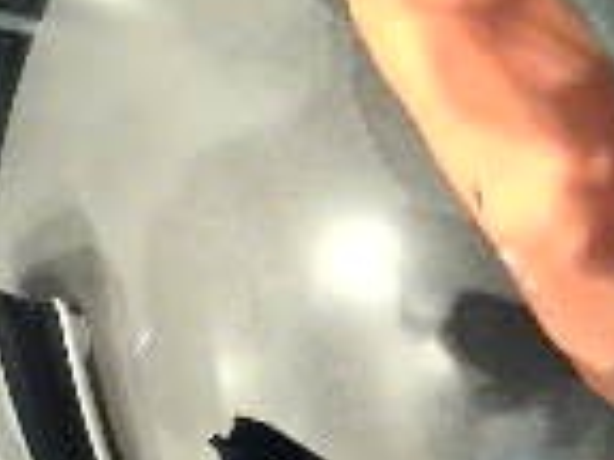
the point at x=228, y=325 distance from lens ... 17.1 centimetres
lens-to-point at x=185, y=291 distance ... 18.8 centimetres
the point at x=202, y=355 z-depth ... 18.2 centimetres
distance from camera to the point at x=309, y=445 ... 14.6 centimetres
